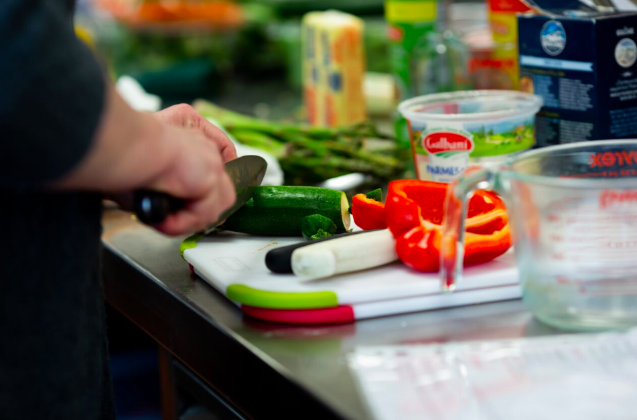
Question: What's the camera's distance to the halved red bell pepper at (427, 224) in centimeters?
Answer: 86.6 cm

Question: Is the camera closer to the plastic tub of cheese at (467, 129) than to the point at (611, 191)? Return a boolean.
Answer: false

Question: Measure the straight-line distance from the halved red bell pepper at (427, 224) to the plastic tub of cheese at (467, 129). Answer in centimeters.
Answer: 15.6 cm

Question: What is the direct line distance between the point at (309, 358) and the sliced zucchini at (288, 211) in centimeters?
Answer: 20.4 cm

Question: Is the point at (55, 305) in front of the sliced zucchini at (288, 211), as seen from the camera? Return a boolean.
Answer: true

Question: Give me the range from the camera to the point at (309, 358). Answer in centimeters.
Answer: 76.7 cm

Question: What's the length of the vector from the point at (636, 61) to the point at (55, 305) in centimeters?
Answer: 54.2 cm

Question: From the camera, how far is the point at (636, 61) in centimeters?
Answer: 102.0 cm

